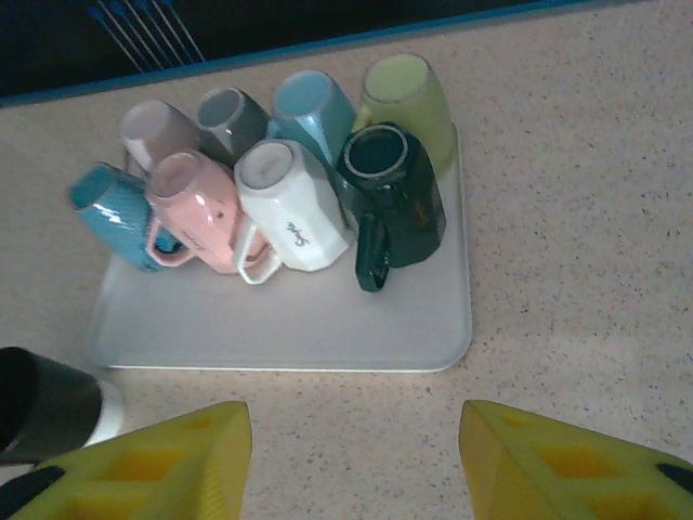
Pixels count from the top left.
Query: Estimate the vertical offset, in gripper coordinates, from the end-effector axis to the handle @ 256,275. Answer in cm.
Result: It's 11.5 cm down in the gripper's frame.
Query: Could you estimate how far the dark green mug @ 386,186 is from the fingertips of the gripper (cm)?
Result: Something like 22.4 cm.
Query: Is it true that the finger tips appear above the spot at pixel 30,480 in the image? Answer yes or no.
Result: Yes.
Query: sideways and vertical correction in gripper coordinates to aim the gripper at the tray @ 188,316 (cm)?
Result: Shift 16.2 cm to the left and 16.1 cm down.
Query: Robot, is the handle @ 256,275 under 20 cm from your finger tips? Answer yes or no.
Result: no
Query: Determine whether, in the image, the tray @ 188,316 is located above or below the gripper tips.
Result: In the image, the tray @ 188,316 is above the gripper tips.
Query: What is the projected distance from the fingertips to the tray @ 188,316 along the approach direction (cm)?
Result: Roughly 28.6 cm.
